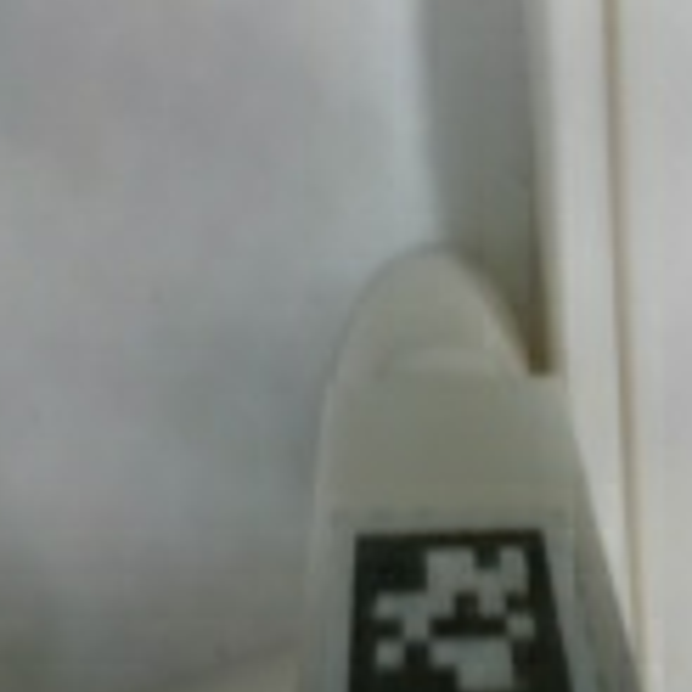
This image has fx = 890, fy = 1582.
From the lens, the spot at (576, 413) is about 12 centimetres away.
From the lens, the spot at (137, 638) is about 16 centimetres away.
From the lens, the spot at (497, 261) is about 14 centimetres away.
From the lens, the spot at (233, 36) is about 14 centimetres away.
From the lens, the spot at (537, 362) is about 14 centimetres away.
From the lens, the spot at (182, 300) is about 14 centimetres away.
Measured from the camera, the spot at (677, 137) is 11 centimetres away.
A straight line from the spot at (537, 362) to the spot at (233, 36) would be 6 centimetres long.
